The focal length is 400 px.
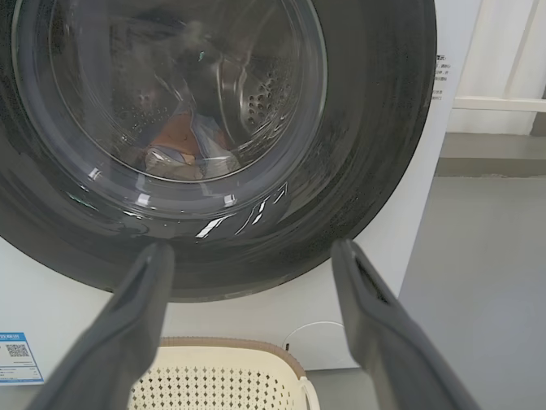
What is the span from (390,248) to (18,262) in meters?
0.422

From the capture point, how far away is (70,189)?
379mm

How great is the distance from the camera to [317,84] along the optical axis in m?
0.365

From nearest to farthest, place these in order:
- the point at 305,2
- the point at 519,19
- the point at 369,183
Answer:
the point at 305,2 < the point at 369,183 < the point at 519,19

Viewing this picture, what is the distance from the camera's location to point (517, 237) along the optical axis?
37.39 inches

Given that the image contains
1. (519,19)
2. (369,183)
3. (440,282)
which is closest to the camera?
(369,183)

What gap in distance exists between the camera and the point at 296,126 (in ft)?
1.257

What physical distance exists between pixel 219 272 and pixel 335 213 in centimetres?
13.3

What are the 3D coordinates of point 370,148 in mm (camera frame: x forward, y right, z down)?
(366, 89, -52)

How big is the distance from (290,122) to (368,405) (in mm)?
411

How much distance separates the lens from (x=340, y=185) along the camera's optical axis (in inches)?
15.14

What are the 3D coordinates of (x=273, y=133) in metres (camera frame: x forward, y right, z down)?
(0.396, 0.000, -0.072)

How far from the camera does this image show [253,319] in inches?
20.28

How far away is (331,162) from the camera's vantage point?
1.238 ft

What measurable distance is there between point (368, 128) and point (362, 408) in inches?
15.78

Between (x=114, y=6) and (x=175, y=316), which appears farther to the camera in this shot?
(x=175, y=316)

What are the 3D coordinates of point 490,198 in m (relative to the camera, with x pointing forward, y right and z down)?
(1.112, 0.606, -0.019)

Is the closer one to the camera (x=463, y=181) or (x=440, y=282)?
(x=440, y=282)

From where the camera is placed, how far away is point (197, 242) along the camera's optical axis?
407mm

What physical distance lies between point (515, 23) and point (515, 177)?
472mm

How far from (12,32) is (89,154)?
0.134 metres

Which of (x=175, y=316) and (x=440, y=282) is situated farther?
(x=440, y=282)

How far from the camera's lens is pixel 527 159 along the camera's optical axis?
4.082 feet
